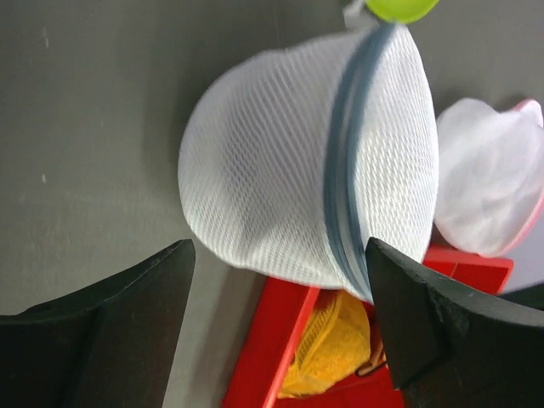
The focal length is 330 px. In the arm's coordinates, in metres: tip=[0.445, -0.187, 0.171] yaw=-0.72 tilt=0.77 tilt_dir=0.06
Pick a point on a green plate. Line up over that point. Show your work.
Green plate: pixel (405, 12)
Going straight down, the gripper lands at: (231, 214)
Gap right in the image ≈ 0.224 m
Gap up in the image ≈ 0.130 m
Image right, in the arm's axes = (cos(yaw), sin(yaw)) = (cos(-0.72), sin(-0.72)) = (0.752, -0.659)
Image up, in the arm's axes = (-sin(yaw), cos(yaw)) = (0.659, 0.752)
Move = gap right × image right + gap up × image up = 0.224 × (0.752, -0.659) + 0.130 × (0.659, 0.752) = (0.254, -0.050) m
Target = tip + move = (0.445, -0.187) + (0.254, -0.050) = (0.699, -0.237) m
Length of the move = √(0.254² + (-0.050)²) = 0.259 m
Lined up already (within 0.02 m)? 0.259 ≥ 0.02, so no
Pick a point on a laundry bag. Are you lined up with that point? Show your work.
Laundry bag: pixel (491, 149)
Going straight down, the gripper lands at: (231, 214)
Gap right in the image ≈ 0.334 m
Gap up in the image ≈ -0.003 m
Image right, in the arm's axes = (cos(yaw), sin(yaw)) = (cos(-0.72), sin(-0.72)) = (0.752, -0.659)
Image up, in the arm's axes = (-sin(yaw), cos(yaw)) = (0.659, 0.752)
Move = gap right × image right + gap up × image up = 0.334 × (0.752, -0.659) + (-0.003) × (0.659, 0.752) = (0.249, -0.222) m
Target = tip + move = (0.445, -0.187) + (0.249, -0.222) = (0.694, -0.409) m
Length of the move = √(0.249² + (-0.222)²) = 0.334 m
Lined up (within 0.02 m)? 0.334 ≥ 0.02, so no
